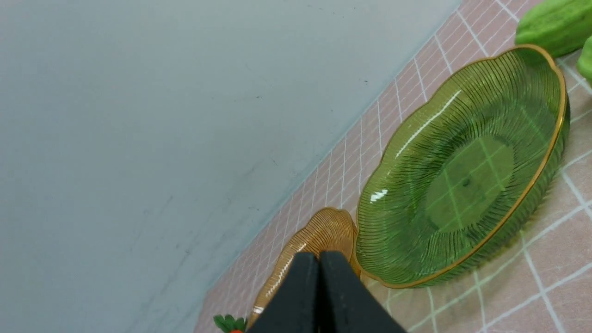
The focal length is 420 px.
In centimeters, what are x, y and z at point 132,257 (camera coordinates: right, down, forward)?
(-45.0, 21.8, 109.8)

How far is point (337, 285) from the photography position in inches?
3.70

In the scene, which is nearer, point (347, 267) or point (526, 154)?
point (347, 267)

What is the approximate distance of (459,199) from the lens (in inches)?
16.06

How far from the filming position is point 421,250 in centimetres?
41.0

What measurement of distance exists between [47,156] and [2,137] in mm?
91

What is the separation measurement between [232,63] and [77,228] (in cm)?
60.8

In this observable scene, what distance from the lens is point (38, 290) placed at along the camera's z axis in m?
1.21

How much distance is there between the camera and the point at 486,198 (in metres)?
0.38

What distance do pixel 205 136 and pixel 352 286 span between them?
32.04 inches

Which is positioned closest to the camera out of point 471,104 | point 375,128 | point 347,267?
point 347,267

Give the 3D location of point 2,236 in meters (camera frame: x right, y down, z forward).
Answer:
(-0.766, 0.157, 1.062)

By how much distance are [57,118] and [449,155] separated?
30.51 inches

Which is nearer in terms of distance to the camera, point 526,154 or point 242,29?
point 526,154

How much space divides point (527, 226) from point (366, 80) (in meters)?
0.51

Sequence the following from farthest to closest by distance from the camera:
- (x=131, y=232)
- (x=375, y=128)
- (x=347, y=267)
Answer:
(x=131, y=232) > (x=375, y=128) > (x=347, y=267)

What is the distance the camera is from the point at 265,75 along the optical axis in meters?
0.78

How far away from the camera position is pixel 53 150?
0.90m

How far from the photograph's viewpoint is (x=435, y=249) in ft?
1.30

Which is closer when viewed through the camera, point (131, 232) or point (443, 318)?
point (443, 318)

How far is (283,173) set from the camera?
91.7 cm

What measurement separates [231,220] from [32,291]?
67.9 cm

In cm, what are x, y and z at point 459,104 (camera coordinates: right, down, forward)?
(16.9, -7.6, 46.0)
